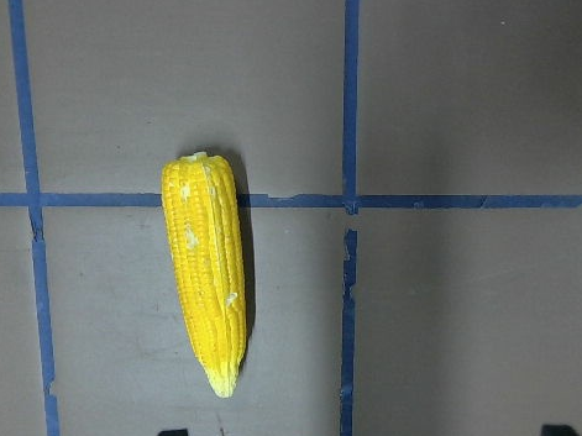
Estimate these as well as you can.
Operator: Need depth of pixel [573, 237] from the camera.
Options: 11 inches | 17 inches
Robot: 17 inches
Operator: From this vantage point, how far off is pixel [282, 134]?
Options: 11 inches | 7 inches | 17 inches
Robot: 17 inches
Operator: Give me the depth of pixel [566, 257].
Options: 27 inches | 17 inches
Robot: 17 inches
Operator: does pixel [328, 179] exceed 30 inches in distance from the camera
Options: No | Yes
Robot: No
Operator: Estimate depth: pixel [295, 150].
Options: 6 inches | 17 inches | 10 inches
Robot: 17 inches
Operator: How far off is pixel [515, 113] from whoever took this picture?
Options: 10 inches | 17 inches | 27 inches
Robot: 17 inches
